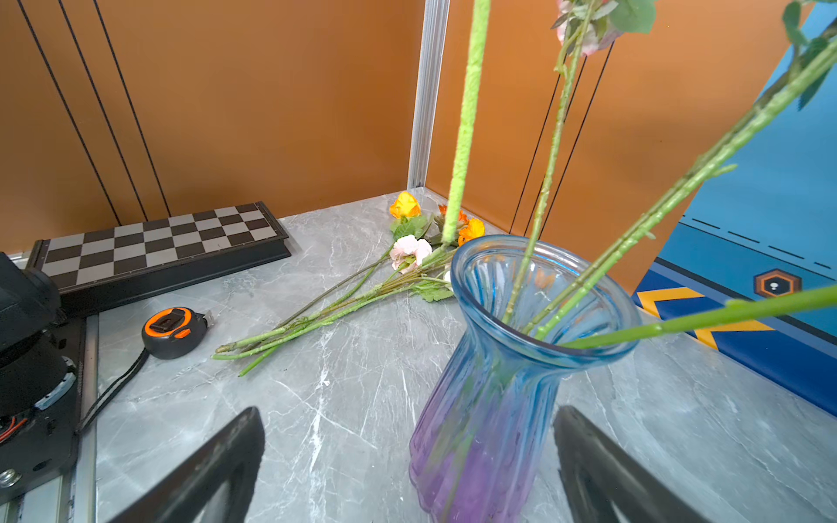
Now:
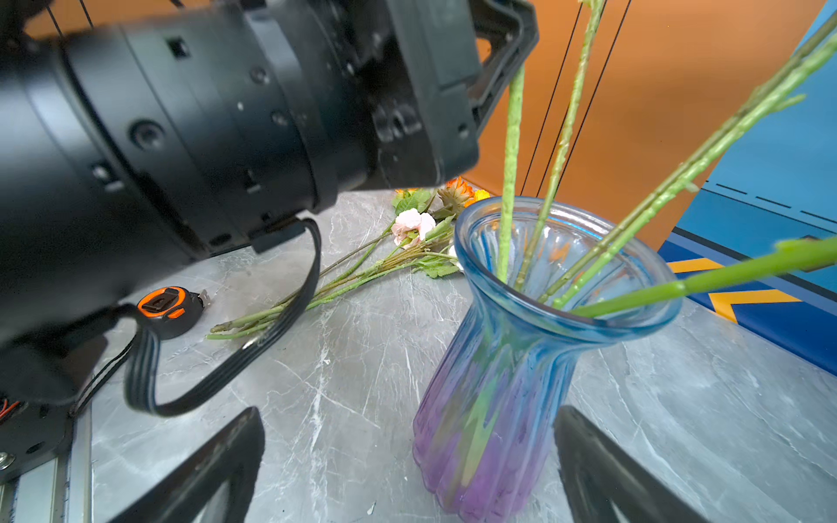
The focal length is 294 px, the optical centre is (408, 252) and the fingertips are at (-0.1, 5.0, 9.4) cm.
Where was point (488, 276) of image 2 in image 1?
[479, 309]
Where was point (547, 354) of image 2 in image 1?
[531, 378]
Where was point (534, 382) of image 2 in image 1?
[521, 403]
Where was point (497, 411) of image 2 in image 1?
[487, 431]
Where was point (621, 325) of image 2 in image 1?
[591, 353]
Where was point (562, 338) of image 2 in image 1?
[542, 364]
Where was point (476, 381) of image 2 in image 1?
[469, 402]
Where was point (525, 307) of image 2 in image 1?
[510, 337]
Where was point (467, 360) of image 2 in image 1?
[461, 383]
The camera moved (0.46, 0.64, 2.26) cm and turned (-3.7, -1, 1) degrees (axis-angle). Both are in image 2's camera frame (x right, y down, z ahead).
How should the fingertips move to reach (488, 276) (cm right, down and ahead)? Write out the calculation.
Match in image 1: (479, 309)
Lens distortion: small, but non-square pixels can throw off triangulation
Depth ≈ 12.6 cm
Right of the camera = (x - centre x) * depth / focal length = (488 - 408) * 12.6 / 294 = 3.4 cm
Down from the camera = (y - centre y) * depth / focal length = (276 - 252) * 12.6 / 294 = 1.0 cm
From the fingertips = (right, down, depth) - fingertips = (3.4, 1.0, 12.6) - (-0.1, 5.0, 9.4) = (3.5, -4.0, 3.2) cm
Would closing now pinch that exact spot? no
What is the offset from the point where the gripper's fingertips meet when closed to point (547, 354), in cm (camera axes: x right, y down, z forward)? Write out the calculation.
Match in image 1: (531, 378)
Lens distortion: small
Corrected for the turn = (531, 378) rotated by (3.7, 1, -1) degrees = (536, 355)
Parallax in x = 536 - 547 = -11 px
Pixels from centre = 536 - 408 = 128 px
Depth = (focal length * move right - pixels from centre * move ahead) / parallax = (294 * 0.46 - 128 * 2.26) / (-11) = (135.24 - 289.28) / (-11) = -154.04 / (-11) = 14.0 cm
Right of the camera ≈ 6.7 cm
Down from the camera ≈ 4.6 cm
From the fingertips = (right, down, depth) - fingertips = (6.7, 4.6, 14.0) - (-0.1, 5.0, 9.4) = (6.8, -0.4, 4.6) cm
Would closing now pinch that exact spot? no
